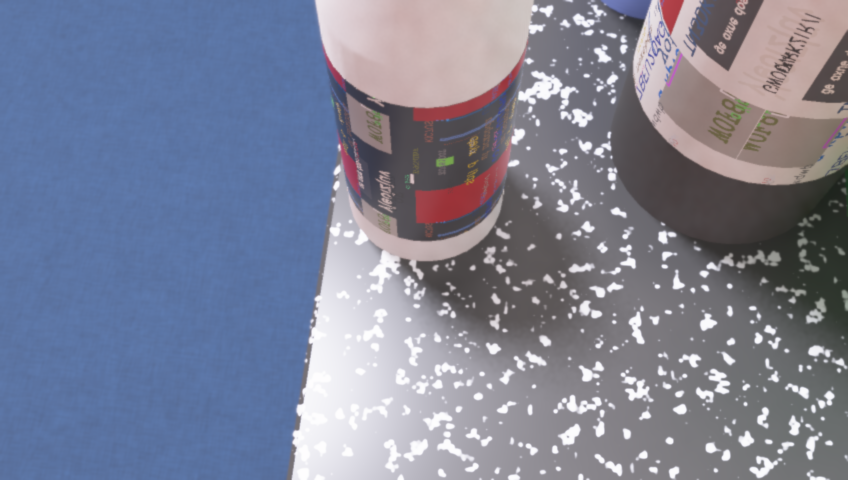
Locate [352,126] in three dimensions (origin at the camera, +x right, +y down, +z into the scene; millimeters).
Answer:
(-19, -30, 232)

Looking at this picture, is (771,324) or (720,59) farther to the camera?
(771,324)

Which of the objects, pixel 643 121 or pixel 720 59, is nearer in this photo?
pixel 720 59

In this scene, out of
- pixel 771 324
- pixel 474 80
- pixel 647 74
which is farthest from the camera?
pixel 771 324

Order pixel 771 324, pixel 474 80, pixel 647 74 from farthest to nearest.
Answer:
pixel 771 324, pixel 647 74, pixel 474 80

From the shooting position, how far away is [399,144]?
22.6 centimetres

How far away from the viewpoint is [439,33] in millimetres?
192

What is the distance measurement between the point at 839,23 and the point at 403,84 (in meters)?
0.098

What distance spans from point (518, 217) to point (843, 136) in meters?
0.104

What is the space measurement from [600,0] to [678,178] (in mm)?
101

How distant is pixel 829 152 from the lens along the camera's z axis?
0.242 m

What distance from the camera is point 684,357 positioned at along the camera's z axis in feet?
0.900

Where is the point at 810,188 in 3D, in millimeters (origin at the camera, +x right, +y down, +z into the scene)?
(116, -15, 262)

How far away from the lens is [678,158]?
0.865 ft

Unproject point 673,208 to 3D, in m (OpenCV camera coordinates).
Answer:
(0.081, -0.010, 0.285)

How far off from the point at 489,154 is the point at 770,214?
0.318 feet

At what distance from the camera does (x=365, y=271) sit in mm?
288

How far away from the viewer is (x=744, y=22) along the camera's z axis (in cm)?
20.8

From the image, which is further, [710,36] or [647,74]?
[647,74]

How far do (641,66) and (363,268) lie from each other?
0.356 feet

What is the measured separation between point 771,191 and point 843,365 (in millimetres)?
62

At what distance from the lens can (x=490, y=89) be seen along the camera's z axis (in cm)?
21.3

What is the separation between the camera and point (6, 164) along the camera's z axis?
4.154ft
